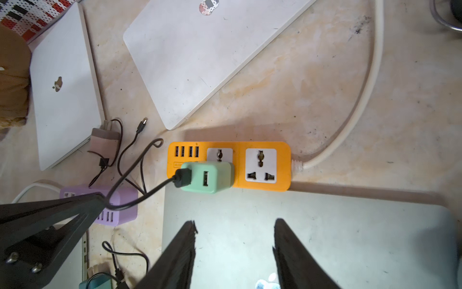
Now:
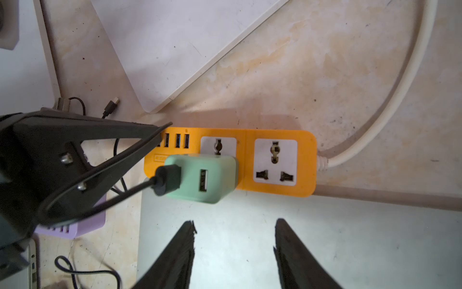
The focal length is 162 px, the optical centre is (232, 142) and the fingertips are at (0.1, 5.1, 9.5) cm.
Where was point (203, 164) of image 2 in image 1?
[205, 167]
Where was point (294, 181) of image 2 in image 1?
[274, 180]
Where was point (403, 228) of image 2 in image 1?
[363, 216]
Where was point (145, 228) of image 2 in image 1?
[167, 219]
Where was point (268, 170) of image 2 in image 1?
[256, 172]
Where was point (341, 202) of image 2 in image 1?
[314, 196]
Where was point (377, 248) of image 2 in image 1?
[343, 232]
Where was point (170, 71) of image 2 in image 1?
[185, 98]
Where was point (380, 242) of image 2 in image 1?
[345, 228]
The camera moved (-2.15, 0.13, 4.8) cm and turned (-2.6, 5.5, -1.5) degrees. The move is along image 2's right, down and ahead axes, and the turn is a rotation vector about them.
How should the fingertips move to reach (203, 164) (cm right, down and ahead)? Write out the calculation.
In image 1: (205, 167)
Lens distortion: small, but non-square pixels can throw off triangulation
Estimated depth ~ 10.0 cm
Right of the camera ~ -1.8 cm
Down from the camera ~ 1.2 cm
From the fingertips = (right, down, depth) - fingertips = (-1.8, 1.2, 10.0) - (0.1, 5.1, 9.5) = (-1.9, -3.9, 0.5) cm
Is that point where the fingertips would close? no
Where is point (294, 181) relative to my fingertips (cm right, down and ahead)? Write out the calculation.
In image 1: (274, 180)
Lens distortion: small
Without the rotation = (274, 180) rotated by (2.6, -5.5, 1.5) degrees = (257, 173)
Shift in x = 257 - 294 = -37 px
Pixels from centre = 257 - 232 = 25 px
Depth = (focal length * move right - pixels from centre * move ahead) / shift = (162 * (-2.15) - 25 * 4.8) / (-37) = (-348.3 - 120) / (-37) = -468.3 / (-37) = 12.7 cm
Right of the camera ~ 4.8 cm
Down from the camera ~ 2.8 cm
From the fingertips = (right, down, depth) - fingertips = (4.8, 2.8, 12.7) - (0.1, 5.1, 9.5) = (4.7, -2.3, 3.2) cm
Is that point where the fingertips would close? no
